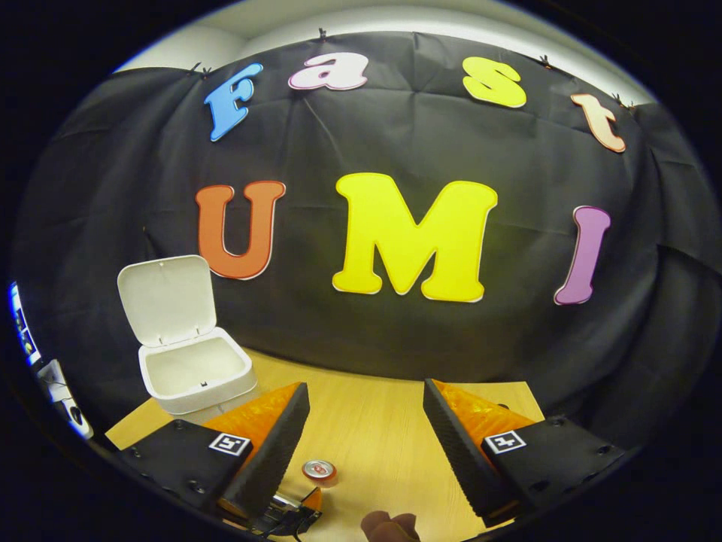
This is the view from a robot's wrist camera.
> How far away from the viewer does the point at (504, 172) sit, in meters? Answer in JSON.
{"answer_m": 0.448}
> I'd like the distance from the camera to the point at (178, 336). I need it in meters. Answer in JSON.
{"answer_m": 0.387}
> what is distance of the point at (326, 109) to the camera
I need it in meters. Answer in JSON.
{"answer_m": 0.496}
> Distance of the point at (493, 294) from the lens, in meters? Answer in JSON.
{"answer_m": 0.512}
> What's the spatial distance between the point at (504, 172) and the point at (497, 246), in meters? Answer in JSON.
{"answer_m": 0.206}
> Depth to the point at (353, 111), please. I need it in meters. Answer in JSON.
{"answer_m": 0.488}
> Is it more than 0.3m from the camera to the point at (497, 246)? Answer in JSON.
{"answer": true}
